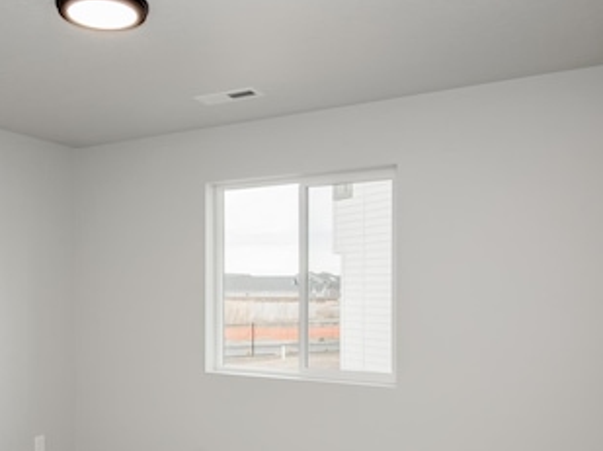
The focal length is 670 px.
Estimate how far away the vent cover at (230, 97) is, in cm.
343.5
